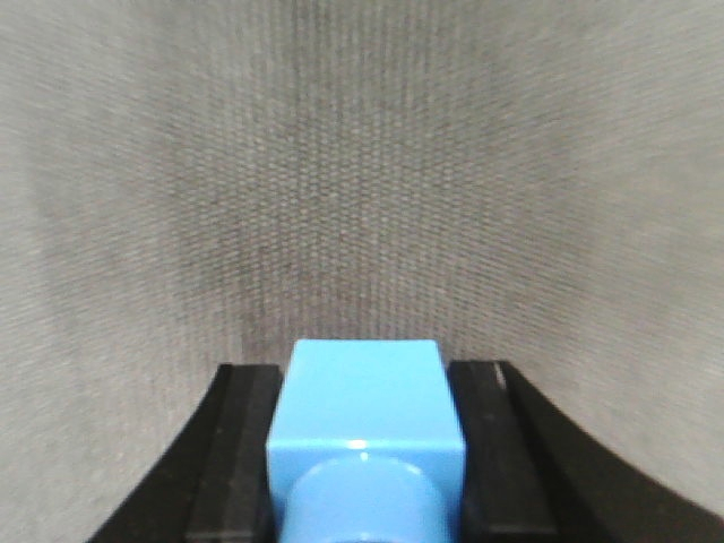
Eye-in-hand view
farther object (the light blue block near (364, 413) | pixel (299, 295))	Pixel (299, 295).
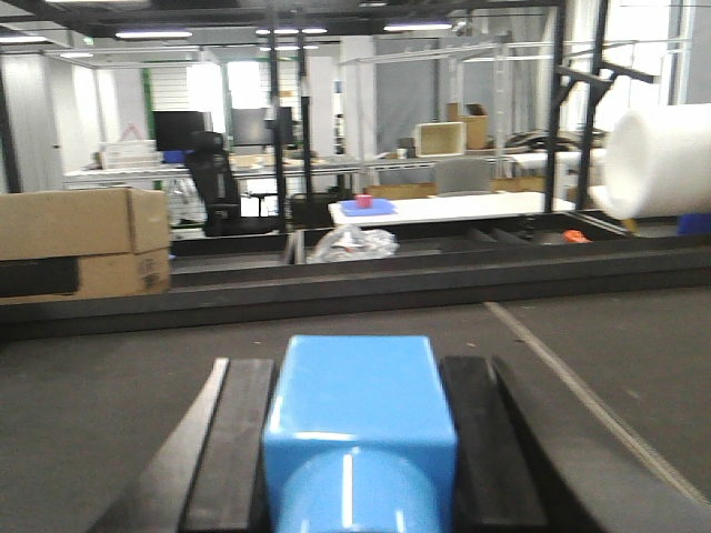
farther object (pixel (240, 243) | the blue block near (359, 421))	Pixel (240, 243).
